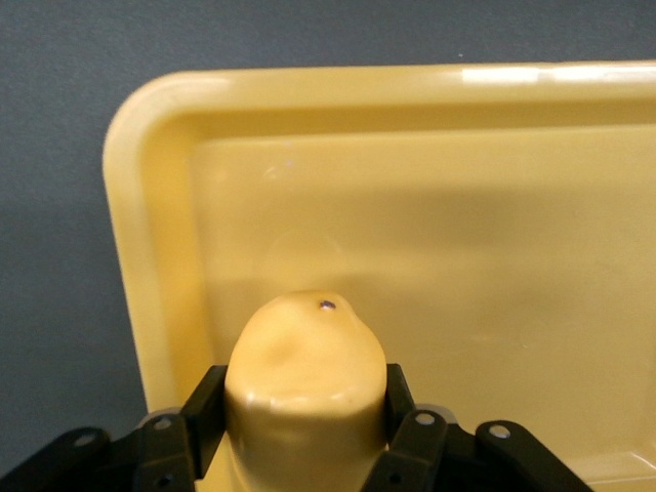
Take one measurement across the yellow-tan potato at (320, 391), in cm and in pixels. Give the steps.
Actual span: about 5.3 cm
Edges: (224, 391), (385, 391)
Apparent span = 385 - 224 = 161 px
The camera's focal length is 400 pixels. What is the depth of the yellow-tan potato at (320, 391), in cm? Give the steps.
Distance from the camera = focal length * actual span / apparent span = 400 * 5.3 / 161 = 13.2 cm
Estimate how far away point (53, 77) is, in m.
0.17
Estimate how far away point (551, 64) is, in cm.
15.8
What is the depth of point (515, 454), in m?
0.10
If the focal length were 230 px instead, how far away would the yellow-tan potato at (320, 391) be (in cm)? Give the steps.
Distance from the camera = focal length * actual span / apparent span = 230 * 5.3 / 161 = 7.6 cm
